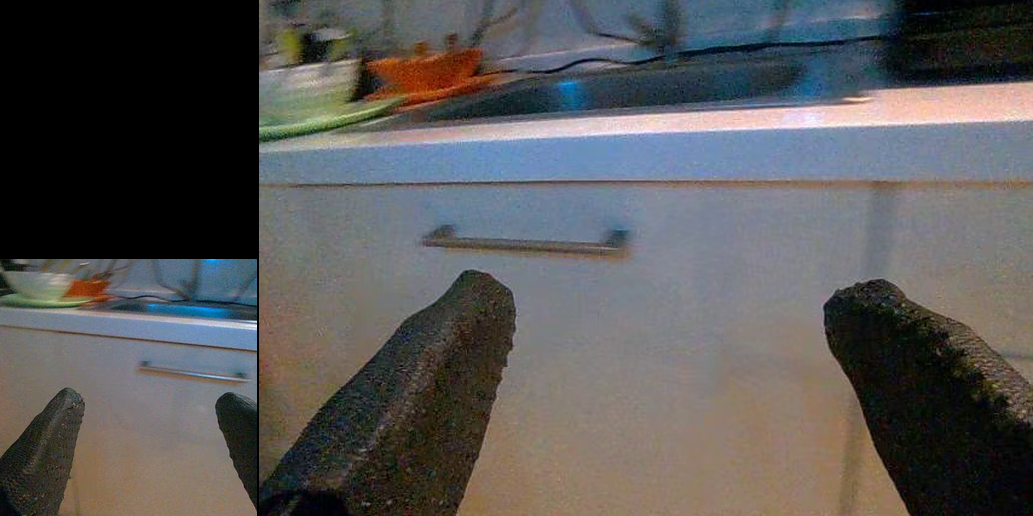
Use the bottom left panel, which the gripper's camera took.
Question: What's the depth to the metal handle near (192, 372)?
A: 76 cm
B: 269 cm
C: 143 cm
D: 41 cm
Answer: D

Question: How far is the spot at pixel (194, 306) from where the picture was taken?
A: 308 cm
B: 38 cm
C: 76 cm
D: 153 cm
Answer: C

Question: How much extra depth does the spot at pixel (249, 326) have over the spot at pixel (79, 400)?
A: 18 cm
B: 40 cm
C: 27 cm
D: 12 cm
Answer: C

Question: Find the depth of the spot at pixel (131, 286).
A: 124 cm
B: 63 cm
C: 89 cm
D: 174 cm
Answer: C

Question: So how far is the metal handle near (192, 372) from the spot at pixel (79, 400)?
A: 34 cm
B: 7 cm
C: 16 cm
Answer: A

